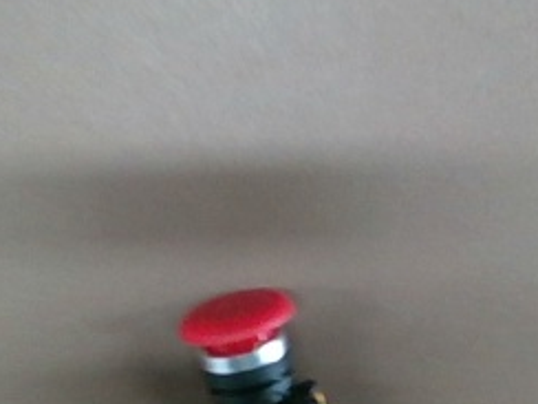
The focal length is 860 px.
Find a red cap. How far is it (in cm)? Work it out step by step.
Location: (232, 323)
Opposite edges: (181, 334), (293, 312)
Span in the image = √((293 - 181)² + (334 - 312)²) = 114 px
True span ≈ 3.8 cm
Distance from the camera = focal length × true span / span in the image = 860 × 3.8 / 114 = 28.7 cm
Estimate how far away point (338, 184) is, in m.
0.296
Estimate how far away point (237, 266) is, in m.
0.299
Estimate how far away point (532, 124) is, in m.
0.295
